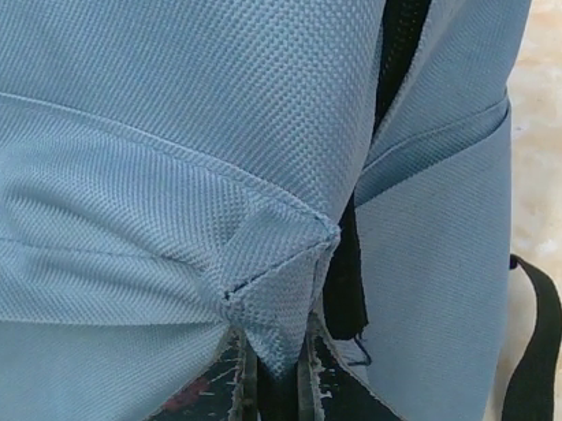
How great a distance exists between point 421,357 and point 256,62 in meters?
0.110

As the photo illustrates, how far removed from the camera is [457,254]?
0.564 ft

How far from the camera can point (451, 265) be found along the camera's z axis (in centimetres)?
17.1

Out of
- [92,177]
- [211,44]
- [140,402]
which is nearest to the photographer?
[211,44]

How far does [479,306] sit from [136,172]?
0.380 feet

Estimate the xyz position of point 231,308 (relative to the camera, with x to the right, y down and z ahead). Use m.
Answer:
(-0.009, 0.018, 0.108)

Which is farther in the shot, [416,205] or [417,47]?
[416,205]

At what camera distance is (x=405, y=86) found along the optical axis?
0.406 ft

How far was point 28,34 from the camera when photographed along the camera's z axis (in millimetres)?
140

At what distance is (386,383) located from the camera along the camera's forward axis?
0.168 m

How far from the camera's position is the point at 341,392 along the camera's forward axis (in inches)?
3.57

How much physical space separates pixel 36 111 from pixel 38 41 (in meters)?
0.018

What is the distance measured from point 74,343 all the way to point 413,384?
10.0 centimetres

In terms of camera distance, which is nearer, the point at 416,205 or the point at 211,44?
the point at 211,44

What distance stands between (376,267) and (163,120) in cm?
6.6

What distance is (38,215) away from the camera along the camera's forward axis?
5.85 inches

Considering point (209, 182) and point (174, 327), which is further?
point (174, 327)

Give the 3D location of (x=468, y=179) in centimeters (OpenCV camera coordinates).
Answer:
(5.3, -0.9, 16.7)

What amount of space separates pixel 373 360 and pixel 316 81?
0.090 m

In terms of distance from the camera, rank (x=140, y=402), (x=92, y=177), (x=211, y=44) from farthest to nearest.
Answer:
(x=140, y=402) > (x=92, y=177) > (x=211, y=44)

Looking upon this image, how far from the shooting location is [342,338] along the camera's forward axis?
144mm

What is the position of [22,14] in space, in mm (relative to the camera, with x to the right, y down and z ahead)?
(-59, -45, 138)

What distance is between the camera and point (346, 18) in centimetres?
9.7
